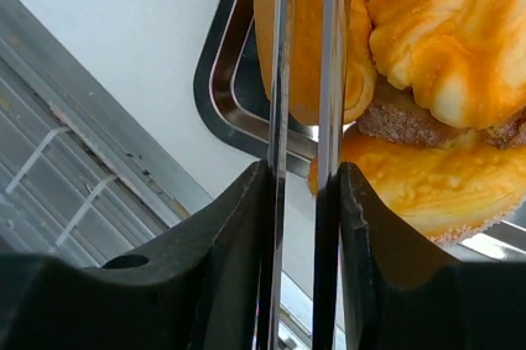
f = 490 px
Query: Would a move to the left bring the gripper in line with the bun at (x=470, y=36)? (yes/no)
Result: no
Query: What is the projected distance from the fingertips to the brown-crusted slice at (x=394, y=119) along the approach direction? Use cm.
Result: roughly 6 centimetres
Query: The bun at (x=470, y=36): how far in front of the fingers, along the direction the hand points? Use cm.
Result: roughly 6 centimetres
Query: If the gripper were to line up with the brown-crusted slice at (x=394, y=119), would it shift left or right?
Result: right
